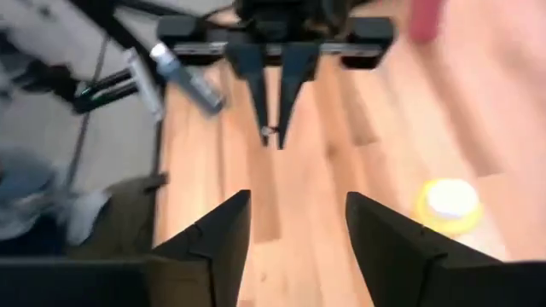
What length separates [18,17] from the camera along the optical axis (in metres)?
3.381

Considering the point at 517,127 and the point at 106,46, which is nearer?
the point at 517,127

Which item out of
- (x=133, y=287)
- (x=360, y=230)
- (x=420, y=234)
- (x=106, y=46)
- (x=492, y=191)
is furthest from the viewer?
(x=106, y=46)

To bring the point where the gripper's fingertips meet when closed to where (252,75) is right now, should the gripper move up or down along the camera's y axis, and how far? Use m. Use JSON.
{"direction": "up", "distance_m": 0.079}

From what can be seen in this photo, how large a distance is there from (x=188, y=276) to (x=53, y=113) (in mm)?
2952

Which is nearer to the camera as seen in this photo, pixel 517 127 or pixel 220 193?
pixel 517 127

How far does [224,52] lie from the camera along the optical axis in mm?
213

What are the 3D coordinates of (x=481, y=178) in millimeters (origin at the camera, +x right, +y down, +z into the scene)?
(264, 31, 349)

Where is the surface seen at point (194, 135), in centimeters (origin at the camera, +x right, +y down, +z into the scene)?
(-15.5, -3.8, 54.9)

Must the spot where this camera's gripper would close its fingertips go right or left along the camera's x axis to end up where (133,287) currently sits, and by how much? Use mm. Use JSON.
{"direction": "left", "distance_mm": 28}

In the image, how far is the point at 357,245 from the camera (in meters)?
0.094

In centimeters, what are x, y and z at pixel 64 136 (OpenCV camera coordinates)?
(-161.8, -13.5, 213.2)

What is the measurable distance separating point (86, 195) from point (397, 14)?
0.952m

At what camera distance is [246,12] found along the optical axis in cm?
20.8

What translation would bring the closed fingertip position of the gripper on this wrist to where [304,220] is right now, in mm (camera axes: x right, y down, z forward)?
(35, 78, 297)

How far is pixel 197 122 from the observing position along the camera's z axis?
560 millimetres

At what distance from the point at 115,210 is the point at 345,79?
73.8 cm

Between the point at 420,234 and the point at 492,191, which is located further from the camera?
the point at 492,191

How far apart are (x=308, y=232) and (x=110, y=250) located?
0.635 m

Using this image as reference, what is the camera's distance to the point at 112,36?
52.6cm

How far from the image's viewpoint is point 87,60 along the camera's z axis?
245.5cm

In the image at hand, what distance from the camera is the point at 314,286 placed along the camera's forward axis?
0.365 m

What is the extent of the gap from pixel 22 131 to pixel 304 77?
10.108 feet

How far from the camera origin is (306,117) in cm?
47.6

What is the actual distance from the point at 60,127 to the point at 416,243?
2760 millimetres

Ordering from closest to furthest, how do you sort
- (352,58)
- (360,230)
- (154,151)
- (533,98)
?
1. (360,230)
2. (352,58)
3. (533,98)
4. (154,151)

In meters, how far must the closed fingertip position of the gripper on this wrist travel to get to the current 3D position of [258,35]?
0.154
